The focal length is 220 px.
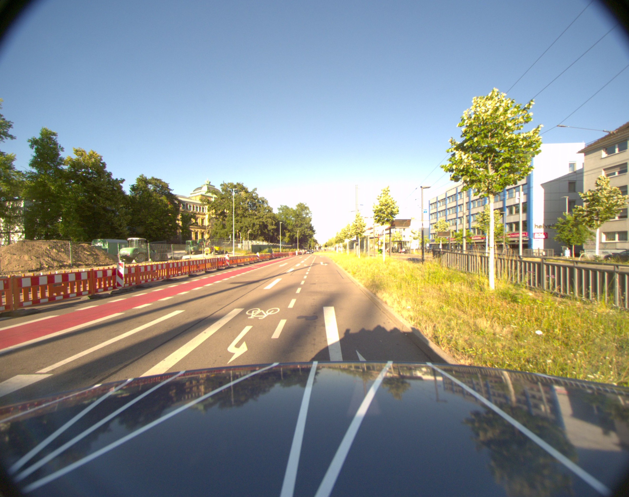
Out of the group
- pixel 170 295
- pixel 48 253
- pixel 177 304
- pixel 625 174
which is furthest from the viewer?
pixel 625 174

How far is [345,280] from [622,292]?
8.28 metres

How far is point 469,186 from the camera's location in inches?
238

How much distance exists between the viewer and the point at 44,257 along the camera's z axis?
49.7ft

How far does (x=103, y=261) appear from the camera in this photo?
60.9ft

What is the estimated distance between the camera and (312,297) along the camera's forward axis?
7683 millimetres

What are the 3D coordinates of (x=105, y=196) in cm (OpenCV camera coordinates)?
(-3443, -886, 3618)

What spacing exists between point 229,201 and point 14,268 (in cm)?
5689

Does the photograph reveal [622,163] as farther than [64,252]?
Yes

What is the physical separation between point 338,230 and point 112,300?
162ft

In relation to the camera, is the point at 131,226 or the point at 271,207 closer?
the point at 131,226

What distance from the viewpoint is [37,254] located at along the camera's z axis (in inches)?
595

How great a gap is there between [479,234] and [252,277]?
2238 inches

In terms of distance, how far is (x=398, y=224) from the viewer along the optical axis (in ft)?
61.2

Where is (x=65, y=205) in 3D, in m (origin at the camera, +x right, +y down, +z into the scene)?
(-33.84, -6.11, 29.88)

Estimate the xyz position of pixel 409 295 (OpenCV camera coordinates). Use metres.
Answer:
(2.92, 1.39, 6.85)

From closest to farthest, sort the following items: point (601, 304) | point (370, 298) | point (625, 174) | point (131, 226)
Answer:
point (601, 304), point (370, 298), point (625, 174), point (131, 226)

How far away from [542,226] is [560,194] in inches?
250

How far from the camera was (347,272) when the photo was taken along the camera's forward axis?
1378 centimetres

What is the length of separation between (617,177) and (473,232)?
23458mm

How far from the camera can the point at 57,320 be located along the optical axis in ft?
19.7

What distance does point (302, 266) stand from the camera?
21.2 m

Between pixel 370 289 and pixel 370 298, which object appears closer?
pixel 370 298
